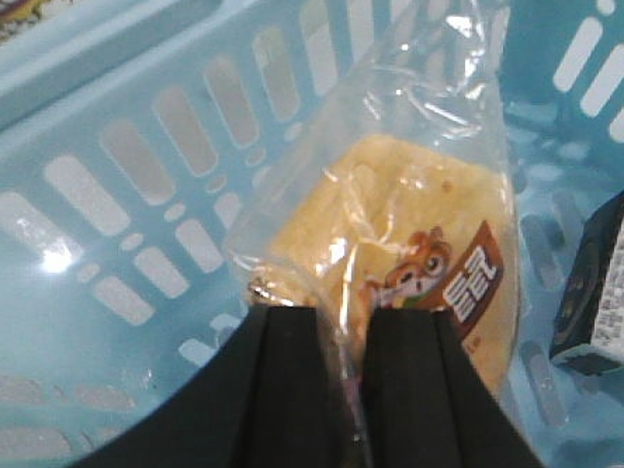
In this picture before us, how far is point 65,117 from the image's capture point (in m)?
0.201

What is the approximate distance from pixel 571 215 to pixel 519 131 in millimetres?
54

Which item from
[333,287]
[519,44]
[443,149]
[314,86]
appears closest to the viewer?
[333,287]

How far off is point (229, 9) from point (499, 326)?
0.400 ft

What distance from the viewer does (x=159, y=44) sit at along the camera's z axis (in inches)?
8.09

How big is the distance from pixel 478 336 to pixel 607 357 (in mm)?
135

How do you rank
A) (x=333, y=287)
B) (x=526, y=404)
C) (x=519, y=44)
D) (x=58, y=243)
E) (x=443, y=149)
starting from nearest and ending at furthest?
(x=333, y=287), (x=443, y=149), (x=58, y=243), (x=526, y=404), (x=519, y=44)

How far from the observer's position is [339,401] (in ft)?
0.338

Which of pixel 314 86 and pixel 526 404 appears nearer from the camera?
pixel 314 86

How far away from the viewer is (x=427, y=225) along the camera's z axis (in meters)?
0.153

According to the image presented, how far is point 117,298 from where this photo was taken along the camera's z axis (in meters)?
0.294

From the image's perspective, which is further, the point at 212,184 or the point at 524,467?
the point at 212,184

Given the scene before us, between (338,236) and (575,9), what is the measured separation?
0.716 ft

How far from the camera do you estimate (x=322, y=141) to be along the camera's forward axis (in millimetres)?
178

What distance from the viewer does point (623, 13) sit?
0.284m

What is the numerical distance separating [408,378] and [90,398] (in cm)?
20.1

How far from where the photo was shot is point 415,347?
0.334 feet

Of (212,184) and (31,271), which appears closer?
(31,271)

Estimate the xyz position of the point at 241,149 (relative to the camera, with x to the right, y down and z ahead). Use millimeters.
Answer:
(-27, -32, 266)

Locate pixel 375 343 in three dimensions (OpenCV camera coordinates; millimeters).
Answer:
(10, 17, 106)

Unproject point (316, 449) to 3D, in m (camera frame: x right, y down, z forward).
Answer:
(0.001, 0.025, 0.082)

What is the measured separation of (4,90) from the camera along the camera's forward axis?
18.4 cm

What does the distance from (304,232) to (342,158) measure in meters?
0.024
